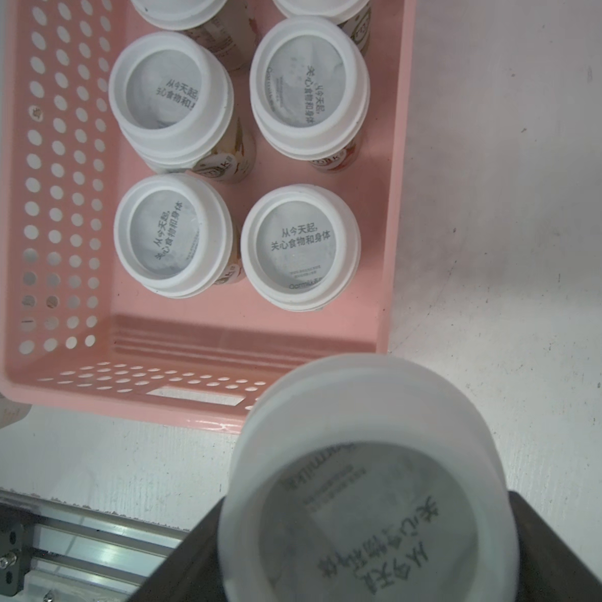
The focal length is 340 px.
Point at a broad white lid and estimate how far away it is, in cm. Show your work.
Location: (307, 141)
Edges: (251, 93), (369, 82)
Size in pixels = √((369 − 251)² + (93 − 82)²) = 119 px
True size ≈ 7.0 cm
Depth = focal length × true size ÷ size in pixels = 340 × 7.0 ÷ 119 = 20.0 cm
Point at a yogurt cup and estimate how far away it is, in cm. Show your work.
Location: (310, 77)
Edges: (250, 79), (368, 104)
Size in pixels = √((368 − 250)² + (104 − 79)²) = 121 px
True size ≈ 7.1 cm
Depth = focal length × true size ÷ size in pixels = 340 × 7.1 ÷ 121 = 20.0 cm
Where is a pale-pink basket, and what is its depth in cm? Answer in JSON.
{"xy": [103, 348], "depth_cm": 29.5}
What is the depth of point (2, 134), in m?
0.23
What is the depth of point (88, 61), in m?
0.28
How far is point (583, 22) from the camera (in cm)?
25.3
